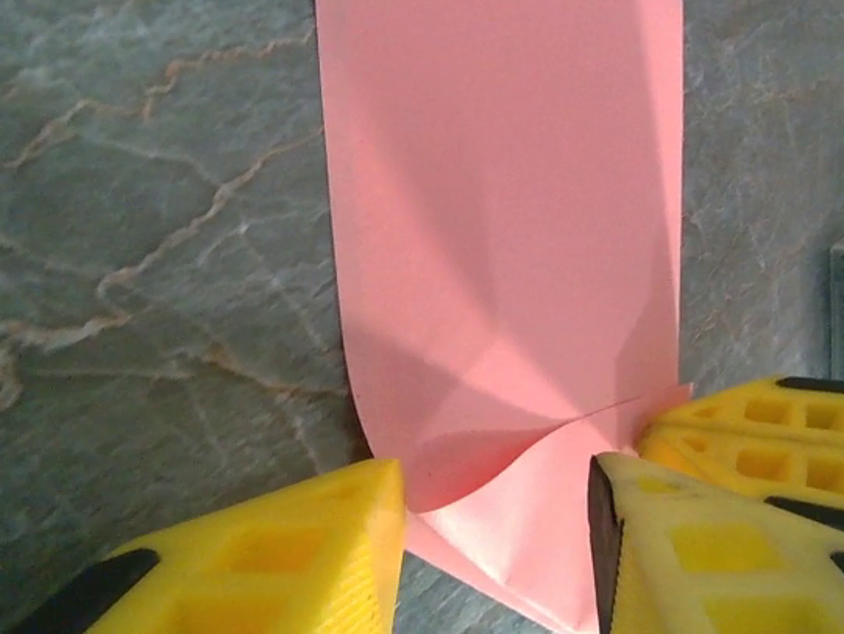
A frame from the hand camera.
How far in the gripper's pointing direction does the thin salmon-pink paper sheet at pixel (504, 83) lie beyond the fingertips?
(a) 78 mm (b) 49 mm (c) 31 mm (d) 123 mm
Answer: (b)
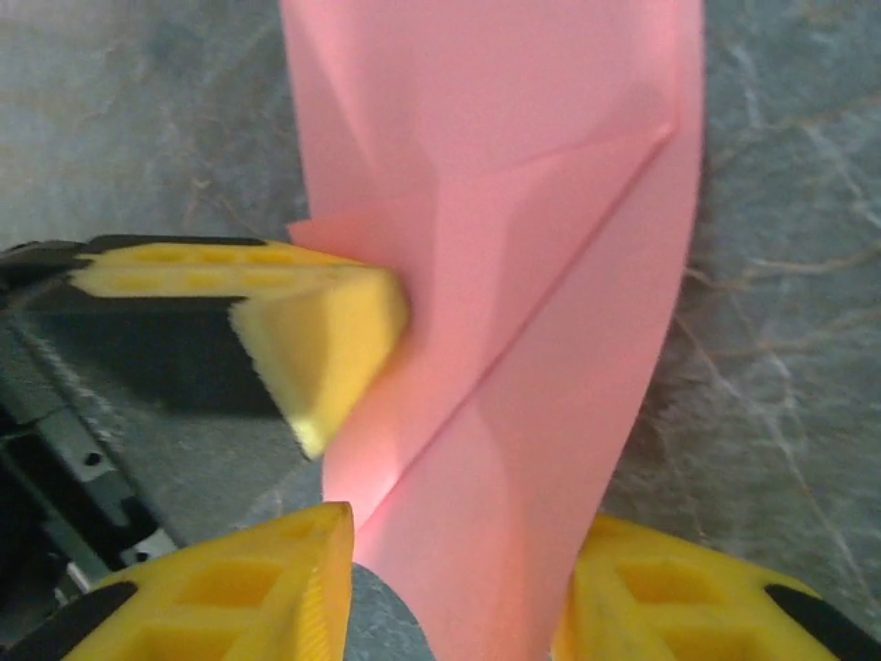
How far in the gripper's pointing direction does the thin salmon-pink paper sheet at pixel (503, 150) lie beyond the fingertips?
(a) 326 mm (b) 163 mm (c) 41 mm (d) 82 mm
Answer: (c)
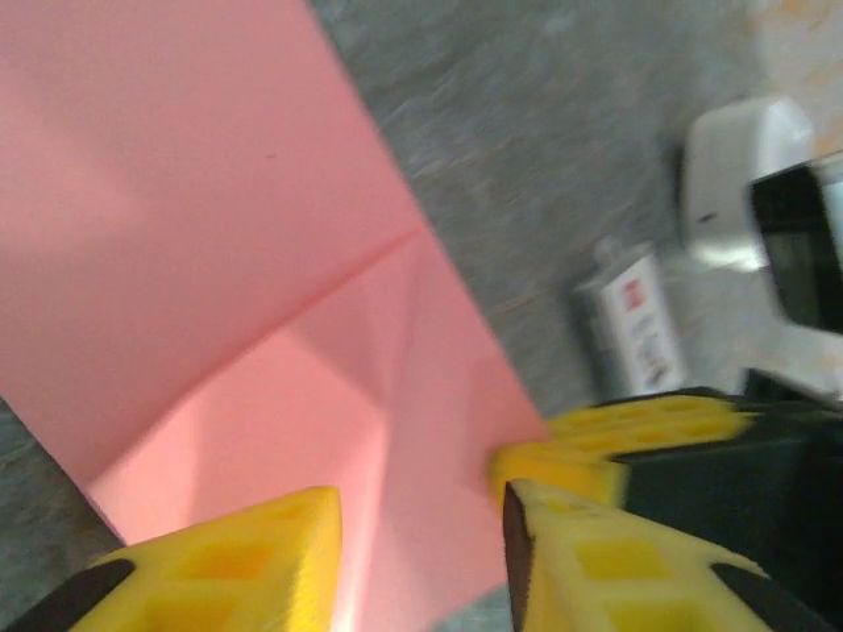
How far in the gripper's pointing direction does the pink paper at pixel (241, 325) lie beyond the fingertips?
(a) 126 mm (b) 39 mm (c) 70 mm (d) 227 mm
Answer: (b)
